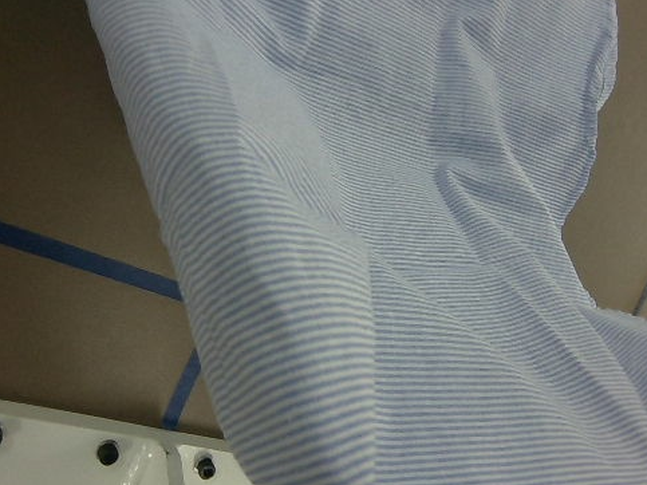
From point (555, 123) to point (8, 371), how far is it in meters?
0.370

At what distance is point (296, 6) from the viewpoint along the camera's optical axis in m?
0.293

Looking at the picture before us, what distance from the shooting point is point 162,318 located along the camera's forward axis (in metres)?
0.333

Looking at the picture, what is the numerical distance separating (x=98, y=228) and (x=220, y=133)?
14.5cm

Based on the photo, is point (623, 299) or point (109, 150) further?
point (623, 299)

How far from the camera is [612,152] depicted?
49.2 cm

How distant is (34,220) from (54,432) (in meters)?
0.102

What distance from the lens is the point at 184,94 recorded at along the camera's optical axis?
189 millimetres

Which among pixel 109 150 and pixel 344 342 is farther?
pixel 109 150

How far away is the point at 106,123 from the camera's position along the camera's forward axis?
0.291 meters

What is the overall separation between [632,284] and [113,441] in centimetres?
45.9

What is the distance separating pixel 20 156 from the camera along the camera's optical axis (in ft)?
0.909

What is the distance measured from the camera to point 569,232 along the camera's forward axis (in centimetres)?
49.5

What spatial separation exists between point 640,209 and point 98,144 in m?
0.449

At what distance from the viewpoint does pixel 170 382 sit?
346 mm

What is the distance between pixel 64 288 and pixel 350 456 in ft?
0.679

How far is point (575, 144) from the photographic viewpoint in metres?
0.451

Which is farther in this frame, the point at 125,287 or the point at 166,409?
the point at 166,409

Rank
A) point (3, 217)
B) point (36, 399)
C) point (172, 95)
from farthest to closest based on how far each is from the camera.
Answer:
point (36, 399)
point (3, 217)
point (172, 95)

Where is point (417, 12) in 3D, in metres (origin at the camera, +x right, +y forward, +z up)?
(0.051, 0.336, 0.125)

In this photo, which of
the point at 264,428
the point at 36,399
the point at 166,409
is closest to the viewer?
the point at 264,428

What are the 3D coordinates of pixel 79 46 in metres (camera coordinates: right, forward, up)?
(-0.109, 0.275, 0.088)

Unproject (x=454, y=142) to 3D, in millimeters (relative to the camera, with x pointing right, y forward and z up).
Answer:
(75, 357, 57)
